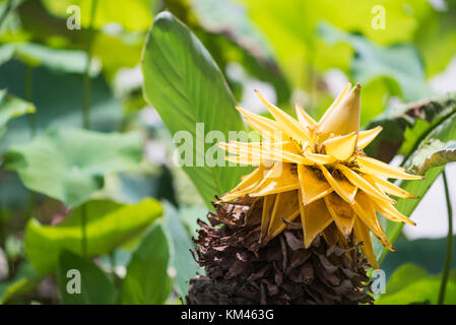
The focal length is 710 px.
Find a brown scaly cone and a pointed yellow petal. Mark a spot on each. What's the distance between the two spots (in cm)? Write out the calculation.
Brown scaly cone: pixel (272, 264), depth ≈ 64.7 cm
Pointed yellow petal: pixel (383, 170), depth ≈ 66.6 cm
Gap in the image plane ≈ 13.5 cm
Depth gap = 66.6 - 64.7 = 1.9 cm
Total distance = sqrt(gap in the image plane^2 + depth gap^2) = sqrt(13.5^2 + 1.9^2) = 13.6 cm
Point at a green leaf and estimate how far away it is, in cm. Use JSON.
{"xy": [191, 100], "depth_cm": 86.3}
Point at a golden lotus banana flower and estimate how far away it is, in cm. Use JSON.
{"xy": [318, 173], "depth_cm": 66.0}
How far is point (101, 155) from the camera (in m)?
1.12
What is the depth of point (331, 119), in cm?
68.3
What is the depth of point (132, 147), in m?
1.12
